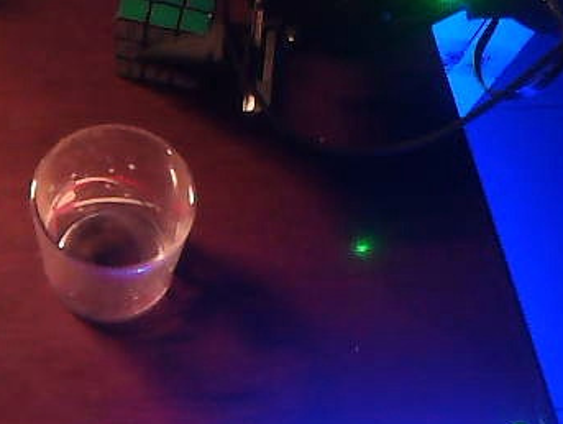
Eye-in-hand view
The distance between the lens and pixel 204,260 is 45.3 centimeters.
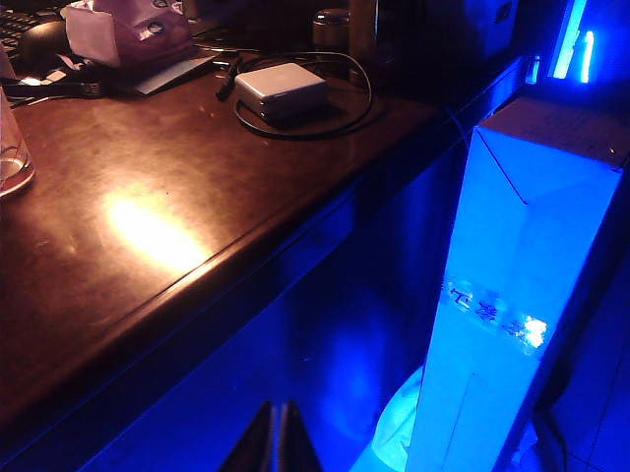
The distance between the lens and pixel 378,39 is 51.2 centimeters.
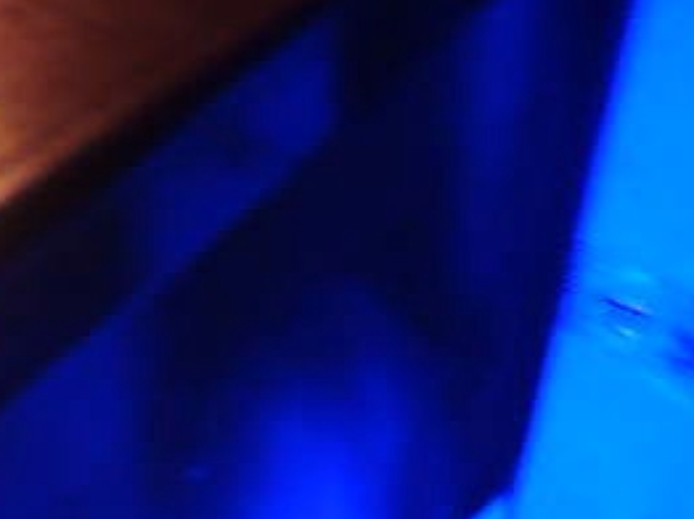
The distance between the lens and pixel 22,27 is 35.0 centimeters.
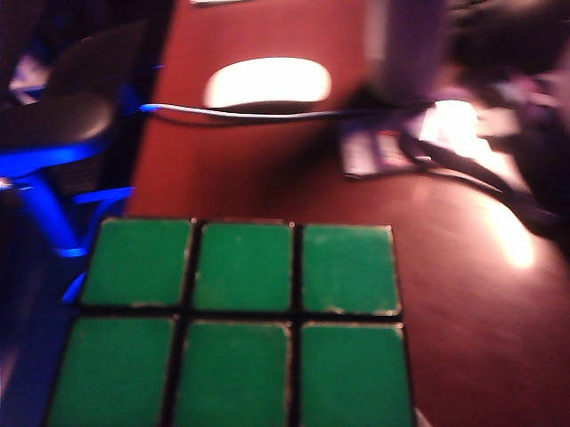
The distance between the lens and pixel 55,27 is 123.8 centimeters.
